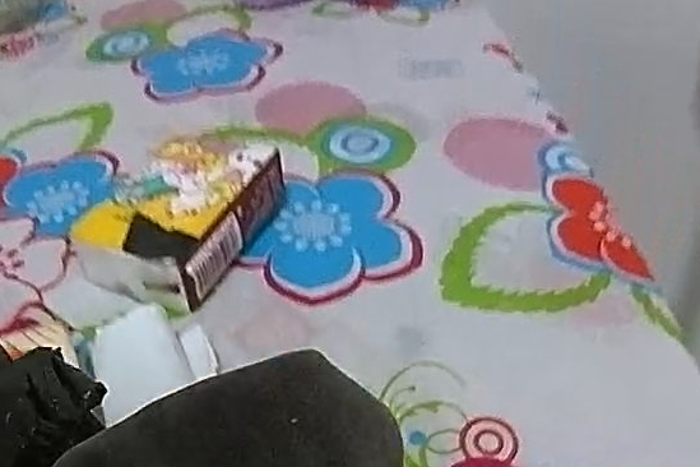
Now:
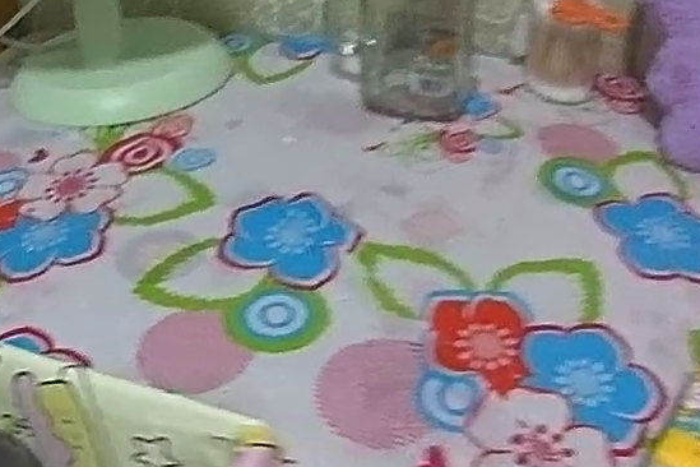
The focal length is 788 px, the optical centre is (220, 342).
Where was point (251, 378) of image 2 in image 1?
out of view
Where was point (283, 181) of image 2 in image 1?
out of view
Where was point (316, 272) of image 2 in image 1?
out of view
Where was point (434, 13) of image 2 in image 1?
out of view
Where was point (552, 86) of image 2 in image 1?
out of view
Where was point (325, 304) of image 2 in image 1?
out of view
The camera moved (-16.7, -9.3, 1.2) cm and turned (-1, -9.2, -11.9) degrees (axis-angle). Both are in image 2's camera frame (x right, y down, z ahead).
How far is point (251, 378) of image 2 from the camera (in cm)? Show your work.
In image 1: out of view, so can't triangulate
Estimated depth ≈ 34.8 cm
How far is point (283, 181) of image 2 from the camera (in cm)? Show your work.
In image 1: out of view, so can't triangulate
Estimated depth ≈ 46.3 cm
